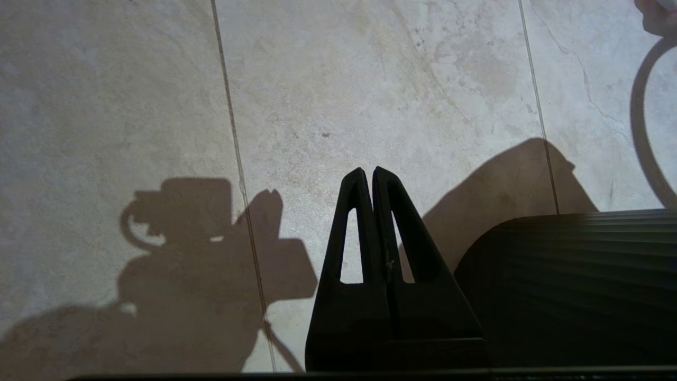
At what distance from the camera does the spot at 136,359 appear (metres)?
0.253 metres or so.
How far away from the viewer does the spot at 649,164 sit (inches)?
Looks like 14.7 inches.
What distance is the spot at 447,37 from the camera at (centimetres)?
Close to 32.5 centimetres.
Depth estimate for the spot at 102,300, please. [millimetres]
Estimated at 250 millimetres.
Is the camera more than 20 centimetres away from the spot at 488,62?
Yes.
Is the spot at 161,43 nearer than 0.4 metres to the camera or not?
Yes.
